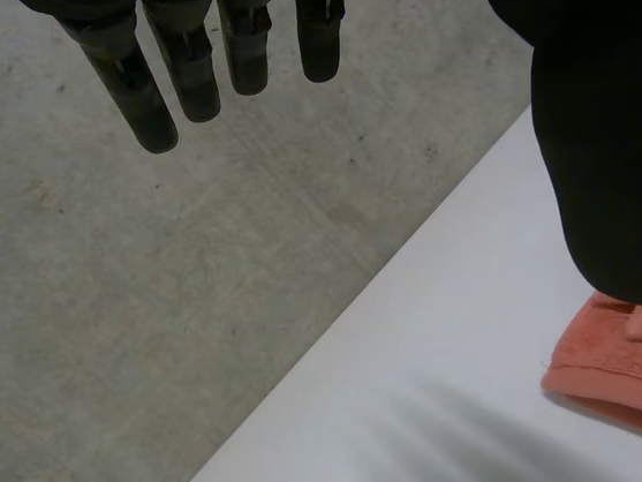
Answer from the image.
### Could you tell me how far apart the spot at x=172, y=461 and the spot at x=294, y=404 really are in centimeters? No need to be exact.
21 centimetres

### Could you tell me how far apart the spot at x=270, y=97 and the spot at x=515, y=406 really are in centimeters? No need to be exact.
54 centimetres

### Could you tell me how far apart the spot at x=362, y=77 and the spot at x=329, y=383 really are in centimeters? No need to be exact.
47 centimetres

